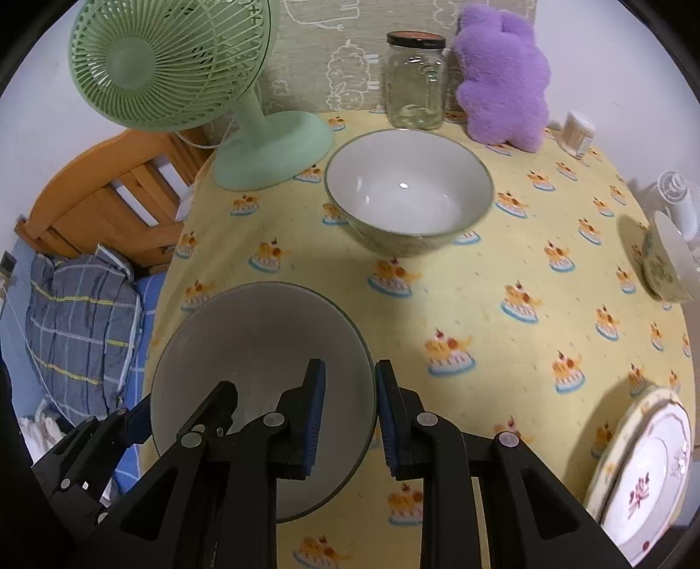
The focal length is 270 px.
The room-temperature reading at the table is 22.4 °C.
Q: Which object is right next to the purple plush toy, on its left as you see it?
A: A clear glass jar with a lid
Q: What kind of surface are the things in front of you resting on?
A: A table covered with a patterned cloth
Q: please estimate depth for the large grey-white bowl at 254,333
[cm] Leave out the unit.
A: 15.2
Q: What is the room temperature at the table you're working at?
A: 22.4 °C
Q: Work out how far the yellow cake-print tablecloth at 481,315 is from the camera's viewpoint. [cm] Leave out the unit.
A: 19.8
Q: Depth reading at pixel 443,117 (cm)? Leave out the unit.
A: 29.4
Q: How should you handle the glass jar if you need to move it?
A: Grip it gently but firmly around the body and keep it upright, since glass can break.
